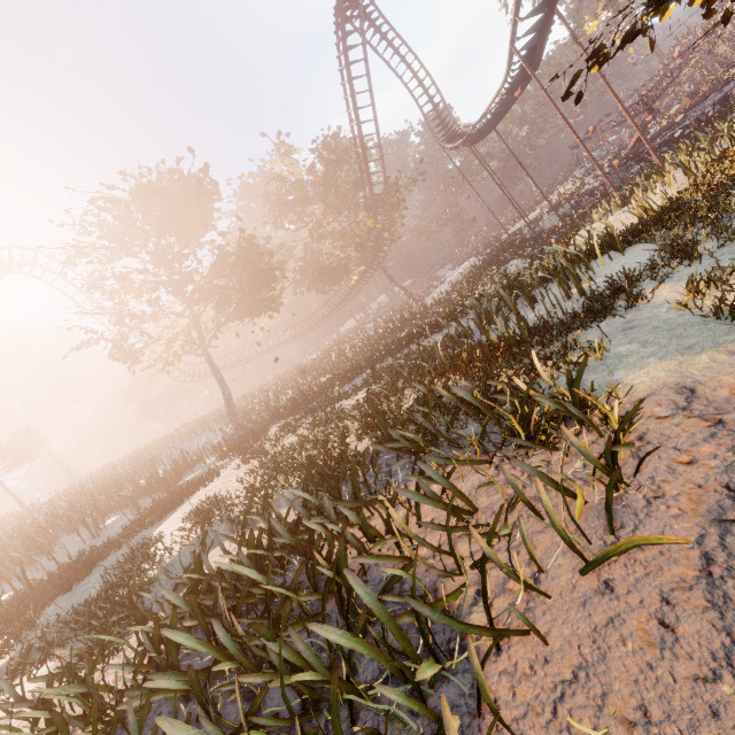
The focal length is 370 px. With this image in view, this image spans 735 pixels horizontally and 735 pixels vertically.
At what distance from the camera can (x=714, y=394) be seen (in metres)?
3.47

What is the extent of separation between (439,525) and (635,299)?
5.58m

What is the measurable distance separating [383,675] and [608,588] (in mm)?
1553

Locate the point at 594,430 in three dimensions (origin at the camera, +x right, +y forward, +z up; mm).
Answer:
(2218, 3594, -612)

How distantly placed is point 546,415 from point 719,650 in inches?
94.0

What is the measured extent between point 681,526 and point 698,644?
82 cm

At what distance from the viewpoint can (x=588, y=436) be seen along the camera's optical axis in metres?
3.81

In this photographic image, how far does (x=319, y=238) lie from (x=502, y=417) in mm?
32647

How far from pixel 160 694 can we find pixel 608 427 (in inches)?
192

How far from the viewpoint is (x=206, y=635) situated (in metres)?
4.08

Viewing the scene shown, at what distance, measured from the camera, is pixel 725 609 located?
187 cm

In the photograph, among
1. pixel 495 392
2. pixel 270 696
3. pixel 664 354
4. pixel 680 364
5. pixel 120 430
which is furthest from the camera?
pixel 120 430

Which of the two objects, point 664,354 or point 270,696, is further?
point 664,354

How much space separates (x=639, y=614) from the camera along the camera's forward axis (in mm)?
2037

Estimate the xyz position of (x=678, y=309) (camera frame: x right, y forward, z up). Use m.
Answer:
(4.59, 5.43, 0.86)

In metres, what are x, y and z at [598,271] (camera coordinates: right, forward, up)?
(6.02, 9.55, 2.49)

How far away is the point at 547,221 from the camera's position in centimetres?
3231

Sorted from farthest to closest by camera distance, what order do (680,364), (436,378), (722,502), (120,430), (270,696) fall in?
(120,430) → (436,378) → (680,364) → (270,696) → (722,502)

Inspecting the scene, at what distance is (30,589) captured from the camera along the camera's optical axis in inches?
408

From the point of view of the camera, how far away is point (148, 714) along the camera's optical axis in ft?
11.8

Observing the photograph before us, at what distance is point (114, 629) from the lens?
5852mm

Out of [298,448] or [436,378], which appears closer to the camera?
[436,378]
